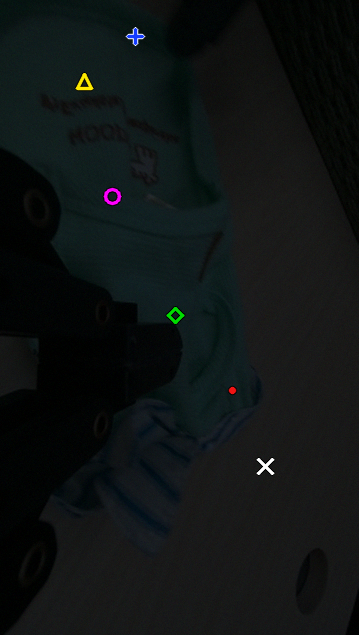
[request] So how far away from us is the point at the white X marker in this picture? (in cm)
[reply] 25.0 cm
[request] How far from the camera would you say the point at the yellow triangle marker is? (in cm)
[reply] 17.9 cm
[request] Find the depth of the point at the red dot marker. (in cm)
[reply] 20.3 cm
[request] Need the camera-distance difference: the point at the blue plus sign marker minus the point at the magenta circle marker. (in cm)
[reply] 4.2 cm
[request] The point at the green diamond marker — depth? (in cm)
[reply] 17.7 cm
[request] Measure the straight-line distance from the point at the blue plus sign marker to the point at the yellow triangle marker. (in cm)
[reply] 5.2 cm
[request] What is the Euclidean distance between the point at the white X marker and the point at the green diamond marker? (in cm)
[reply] 15.3 cm
